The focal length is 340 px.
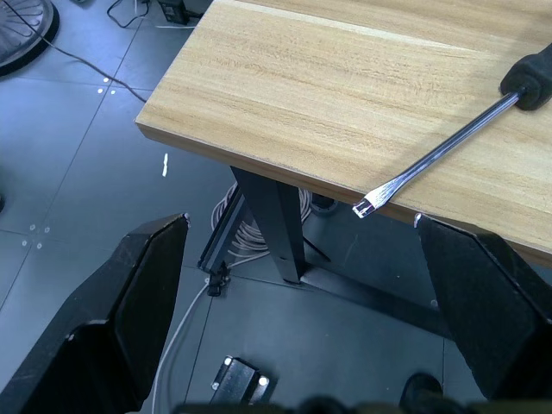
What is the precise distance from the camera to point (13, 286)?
84.8 centimetres

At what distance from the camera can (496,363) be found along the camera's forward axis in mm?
69

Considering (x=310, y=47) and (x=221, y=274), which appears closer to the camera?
(x=310, y=47)

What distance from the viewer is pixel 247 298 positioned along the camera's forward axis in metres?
0.794

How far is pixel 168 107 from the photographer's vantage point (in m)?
0.217

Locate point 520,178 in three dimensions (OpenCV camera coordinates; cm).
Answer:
(12.7, -1.5, 17.4)

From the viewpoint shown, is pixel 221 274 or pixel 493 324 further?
pixel 221 274

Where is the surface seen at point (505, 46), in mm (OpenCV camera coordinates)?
(137, -96, 199)

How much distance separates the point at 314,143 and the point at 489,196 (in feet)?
0.314

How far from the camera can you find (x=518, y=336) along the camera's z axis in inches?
2.49

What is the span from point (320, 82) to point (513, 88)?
0.106m

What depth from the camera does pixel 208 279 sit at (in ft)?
2.686

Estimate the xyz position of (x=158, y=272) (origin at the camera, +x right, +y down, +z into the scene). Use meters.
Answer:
(-0.027, 0.015, 0.078)

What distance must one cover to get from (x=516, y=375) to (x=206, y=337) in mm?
783

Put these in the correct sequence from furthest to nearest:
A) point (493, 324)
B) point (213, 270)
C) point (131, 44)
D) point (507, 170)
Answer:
point (131, 44), point (213, 270), point (507, 170), point (493, 324)

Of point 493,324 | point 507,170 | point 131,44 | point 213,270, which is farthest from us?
point 131,44

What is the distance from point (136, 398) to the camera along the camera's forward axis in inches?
2.75

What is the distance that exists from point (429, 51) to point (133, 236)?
205mm

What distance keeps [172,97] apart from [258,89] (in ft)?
0.184

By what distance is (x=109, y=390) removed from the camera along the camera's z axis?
6.4 cm

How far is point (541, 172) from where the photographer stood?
0.173 meters

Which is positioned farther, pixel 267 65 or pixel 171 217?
pixel 267 65

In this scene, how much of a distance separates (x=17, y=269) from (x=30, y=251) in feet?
0.173
